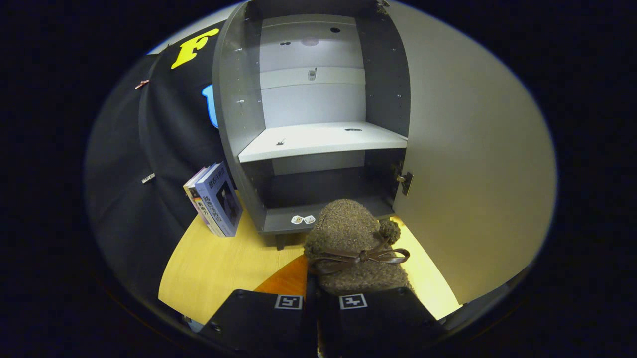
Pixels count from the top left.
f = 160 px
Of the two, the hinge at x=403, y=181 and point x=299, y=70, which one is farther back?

Point x=299, y=70.

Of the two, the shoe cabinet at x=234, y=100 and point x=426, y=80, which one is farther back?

The shoe cabinet at x=234, y=100.

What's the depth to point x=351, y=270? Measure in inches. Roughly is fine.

Approx. 4in.

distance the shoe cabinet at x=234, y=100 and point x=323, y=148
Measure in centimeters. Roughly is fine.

Approx. 20cm.

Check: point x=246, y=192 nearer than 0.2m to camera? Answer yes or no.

No.

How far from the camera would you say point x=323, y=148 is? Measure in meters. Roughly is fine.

Approx. 0.28m.

